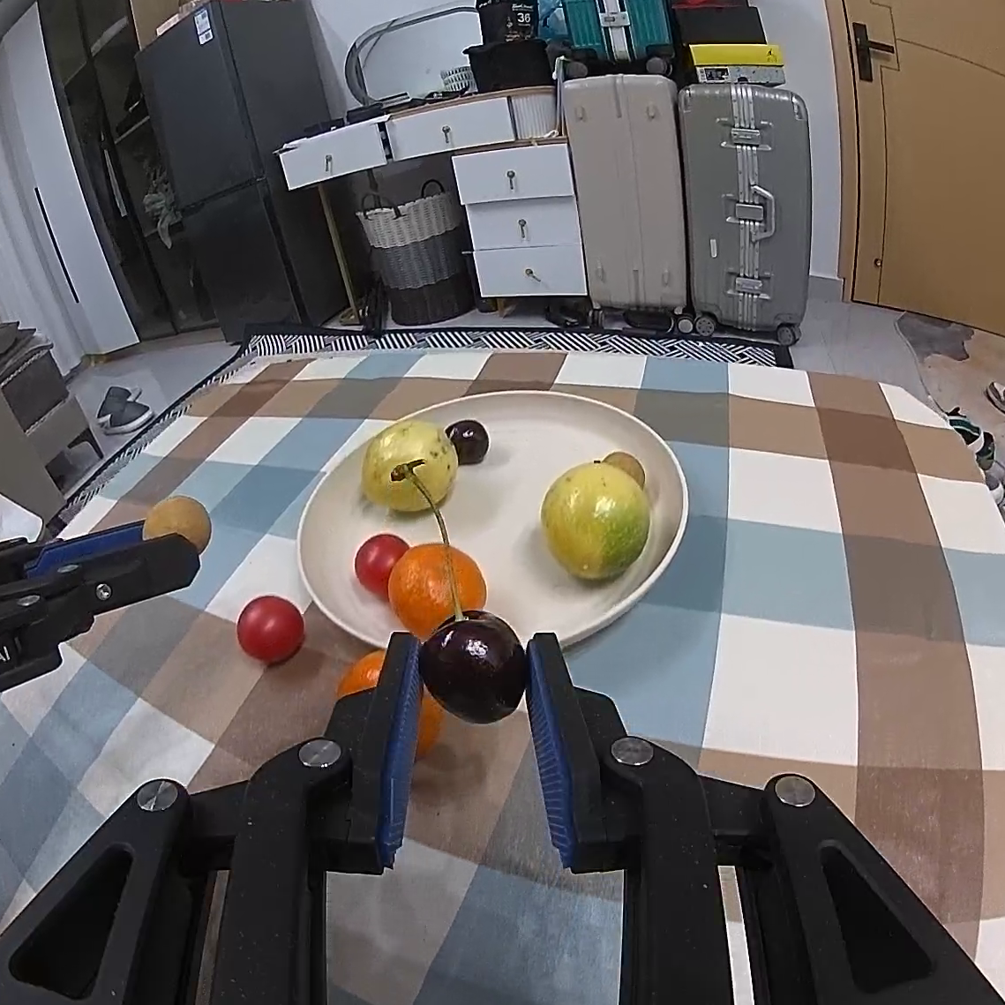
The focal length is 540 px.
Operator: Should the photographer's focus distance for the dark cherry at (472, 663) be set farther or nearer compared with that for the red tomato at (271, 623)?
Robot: Nearer.
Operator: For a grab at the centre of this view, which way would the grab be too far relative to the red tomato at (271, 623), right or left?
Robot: Right.
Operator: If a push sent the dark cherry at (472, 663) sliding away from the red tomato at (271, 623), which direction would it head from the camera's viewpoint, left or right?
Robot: Right.
